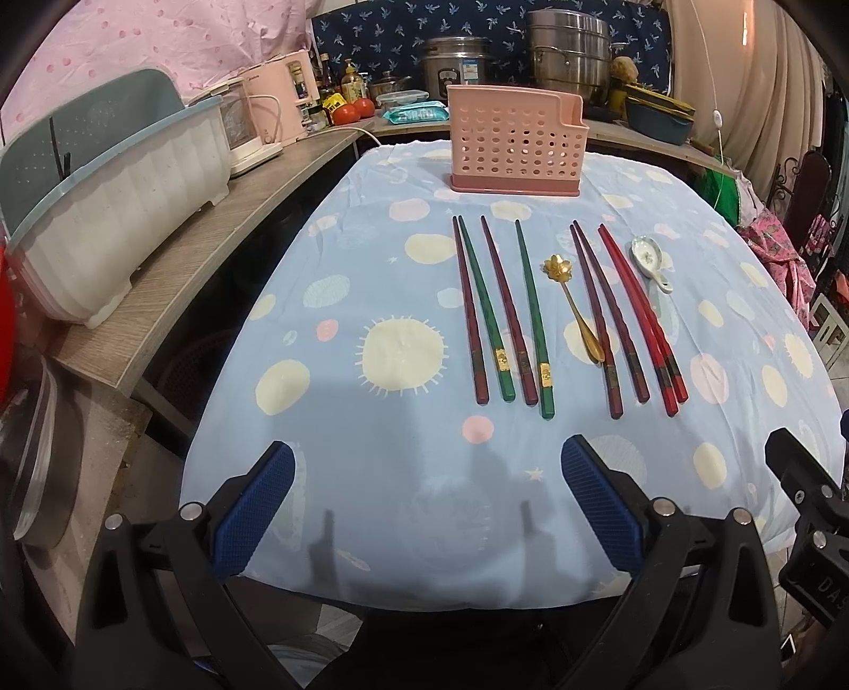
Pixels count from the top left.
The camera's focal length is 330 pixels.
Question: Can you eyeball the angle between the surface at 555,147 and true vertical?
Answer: 0 degrees.

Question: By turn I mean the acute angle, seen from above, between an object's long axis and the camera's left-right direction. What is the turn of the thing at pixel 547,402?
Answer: 84 degrees.

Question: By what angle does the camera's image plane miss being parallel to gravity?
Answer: 50 degrees.

